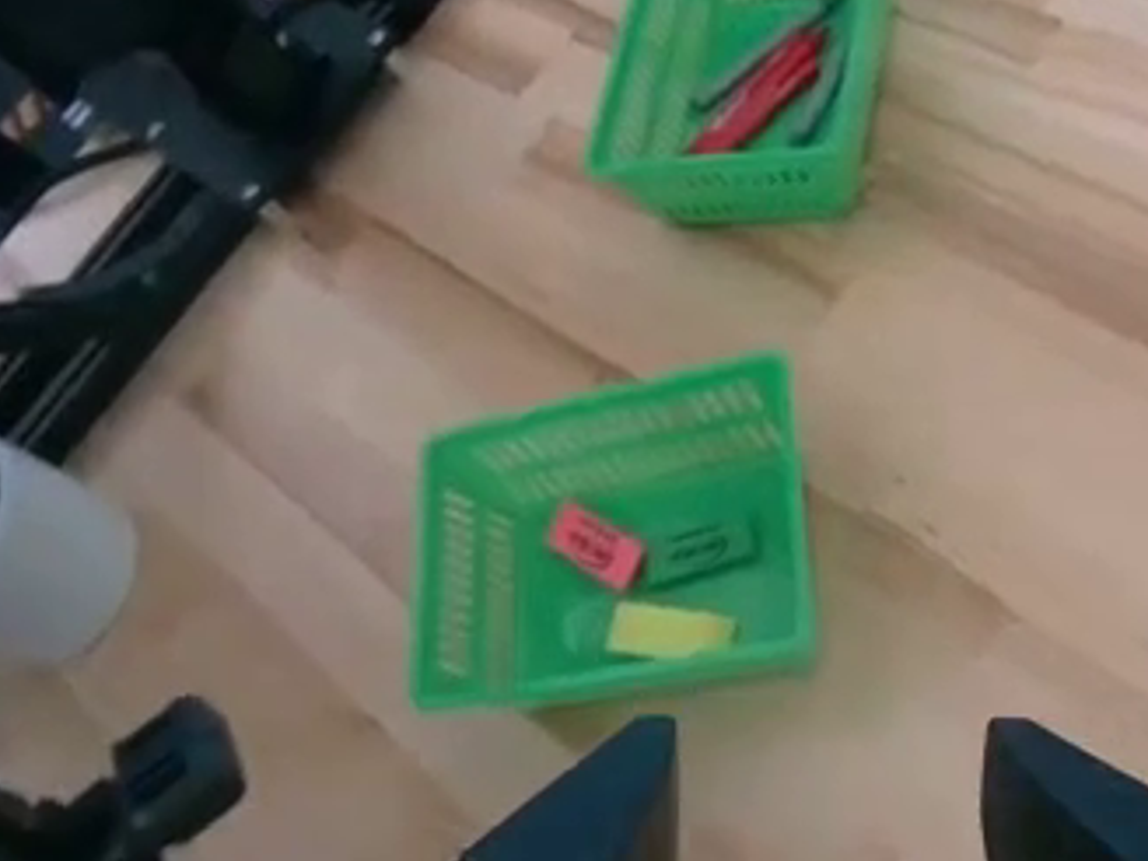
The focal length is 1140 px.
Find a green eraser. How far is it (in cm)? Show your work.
Position in the image: (701, 547)
Edge pixels: (645, 563), (754, 539)
Span in pixels = √((754 − 645)² + (563 − 539)²) = 112 px
Physical span ≈ 4.6 cm
Distance from the camera = focal length × physical span ÷ span in pixels = 1140 × 4.6 ÷ 112 = 46.8 cm
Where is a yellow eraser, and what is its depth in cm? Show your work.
Position in the image: (656, 631)
Edge pixels: (610, 630), (733, 630)
Span in pixels = 733 − 610 = 123 px
Physical span ≈ 4.9 cm
Distance from the camera = focal length × physical span ÷ span in pixels = 1140 × 4.9 ÷ 123 = 45.4 cm
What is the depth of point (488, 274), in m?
0.55
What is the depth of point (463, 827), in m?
0.45
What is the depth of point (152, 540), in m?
0.57
